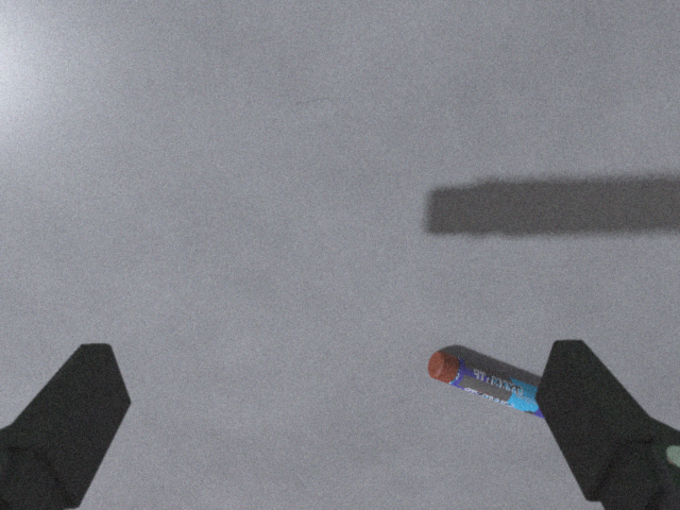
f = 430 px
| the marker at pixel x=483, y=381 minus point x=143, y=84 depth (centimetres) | 5.4 |
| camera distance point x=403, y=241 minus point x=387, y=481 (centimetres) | -8.5 |
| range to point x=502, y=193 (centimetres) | 16.8 |
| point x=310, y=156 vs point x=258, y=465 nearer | point x=310, y=156 |
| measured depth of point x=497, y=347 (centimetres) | 20.8 |
